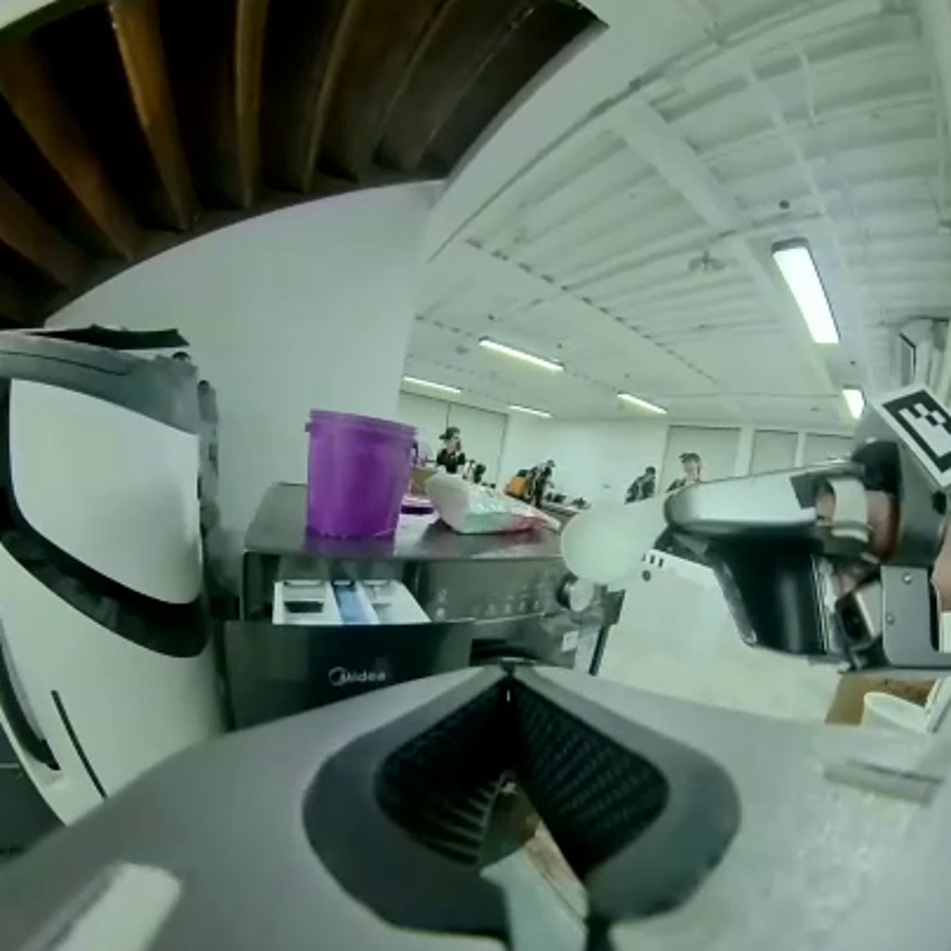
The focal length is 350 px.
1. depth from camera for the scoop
Approx. 18.7 cm.
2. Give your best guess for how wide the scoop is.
Approx. 5.2 cm.
